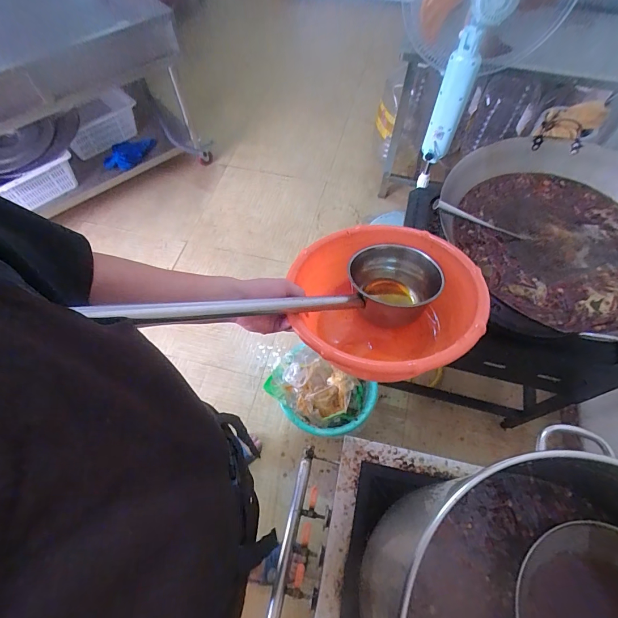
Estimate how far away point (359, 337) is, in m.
0.499
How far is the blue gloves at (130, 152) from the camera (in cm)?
136.0
